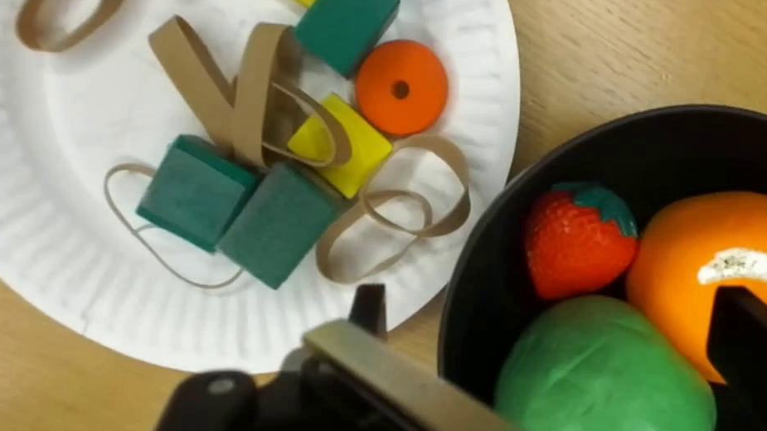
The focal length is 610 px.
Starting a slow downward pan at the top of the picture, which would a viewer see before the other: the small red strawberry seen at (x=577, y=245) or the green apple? the small red strawberry
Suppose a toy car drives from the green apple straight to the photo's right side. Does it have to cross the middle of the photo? no
